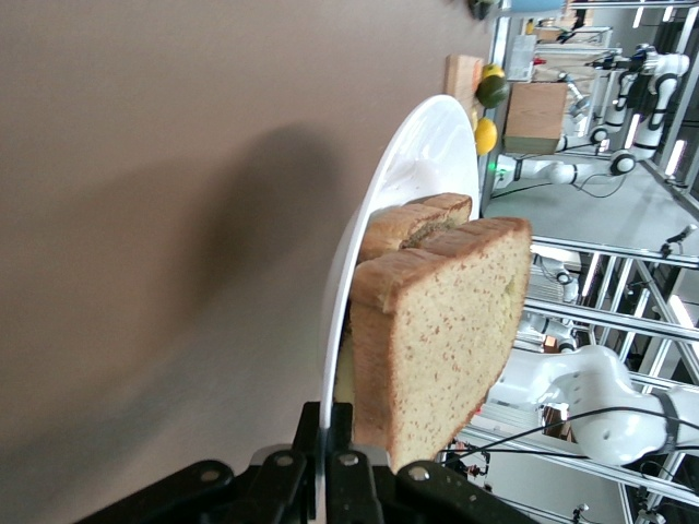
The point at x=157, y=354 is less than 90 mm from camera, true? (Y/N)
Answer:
N
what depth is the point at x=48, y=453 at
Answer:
approximately 140 mm
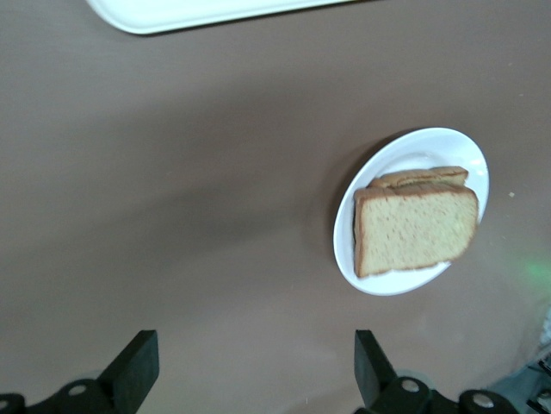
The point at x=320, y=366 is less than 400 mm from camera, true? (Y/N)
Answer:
N
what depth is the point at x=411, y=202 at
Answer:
approximately 357 mm
